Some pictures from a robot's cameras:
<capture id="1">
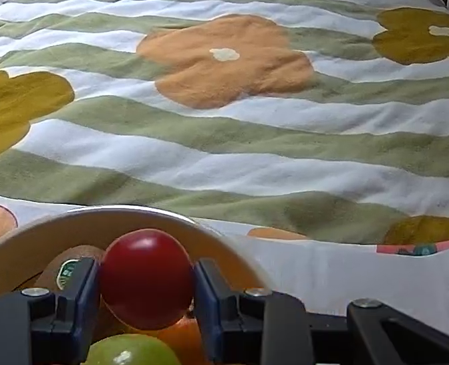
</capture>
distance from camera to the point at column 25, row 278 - 28 centimetres
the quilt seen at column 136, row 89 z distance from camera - 72 centimetres
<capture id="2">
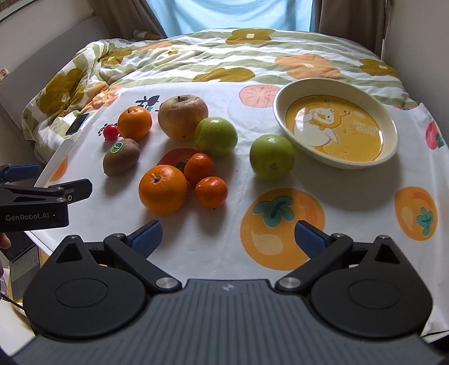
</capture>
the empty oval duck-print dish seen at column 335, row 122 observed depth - 29 centimetres
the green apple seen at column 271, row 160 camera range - 22 centimetres
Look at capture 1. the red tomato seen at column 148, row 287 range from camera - 13 centimetres
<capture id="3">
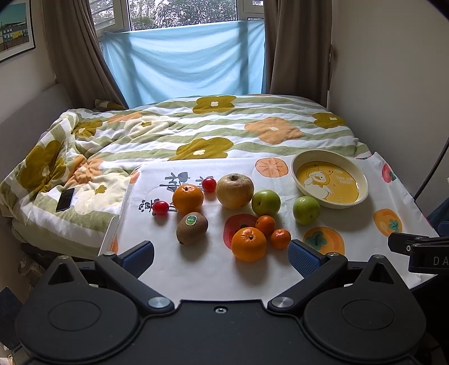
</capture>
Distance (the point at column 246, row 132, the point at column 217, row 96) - 52 centimetres
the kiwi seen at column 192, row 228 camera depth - 35 centimetres
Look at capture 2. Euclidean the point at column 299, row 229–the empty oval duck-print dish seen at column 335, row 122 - 23 centimetres
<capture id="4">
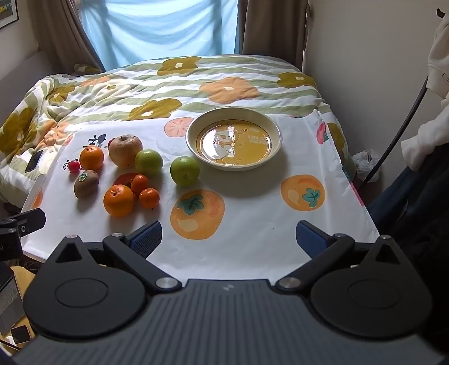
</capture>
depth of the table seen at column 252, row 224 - 33 centimetres
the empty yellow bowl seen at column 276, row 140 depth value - 42 centimetres
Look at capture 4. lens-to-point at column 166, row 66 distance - 119 centimetres
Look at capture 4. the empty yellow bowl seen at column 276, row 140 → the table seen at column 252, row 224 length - 19 centimetres
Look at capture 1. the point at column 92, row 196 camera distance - 58 centimetres
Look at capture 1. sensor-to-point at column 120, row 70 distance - 76 centimetres
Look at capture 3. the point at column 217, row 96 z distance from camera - 131 centimetres
